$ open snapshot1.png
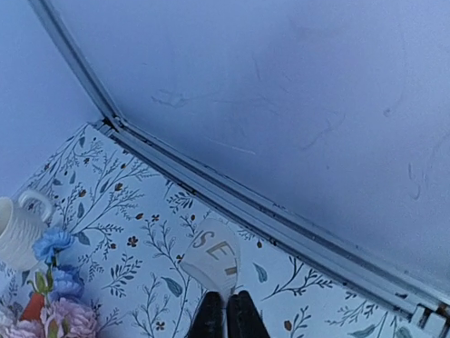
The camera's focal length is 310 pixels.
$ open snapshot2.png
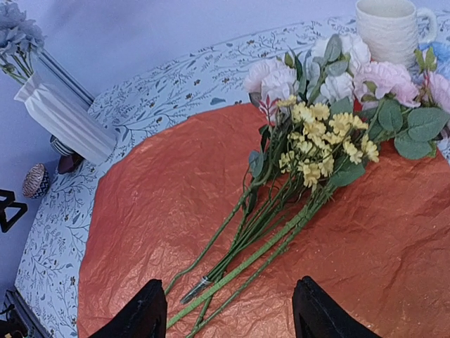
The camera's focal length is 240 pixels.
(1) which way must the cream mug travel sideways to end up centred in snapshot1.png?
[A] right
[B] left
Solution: A
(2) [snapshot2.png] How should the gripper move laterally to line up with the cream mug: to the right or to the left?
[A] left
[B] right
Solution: B
